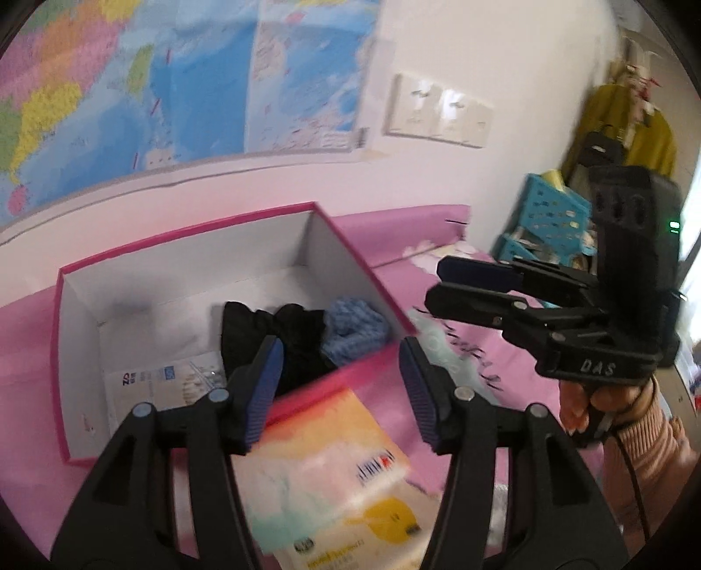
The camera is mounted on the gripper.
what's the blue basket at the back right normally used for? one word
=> Storage
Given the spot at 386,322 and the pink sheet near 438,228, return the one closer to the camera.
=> The spot at 386,322
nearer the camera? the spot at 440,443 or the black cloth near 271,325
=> The spot at 440,443
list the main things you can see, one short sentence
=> There's a white box with pink edges holding black and blue cloths and a clear packet, plus a wall map, wall switches, a blue basket, printed packs or books, and a second gripper held by a hand.
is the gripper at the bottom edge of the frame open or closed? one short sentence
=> It's open, with a gap between its two fingers.
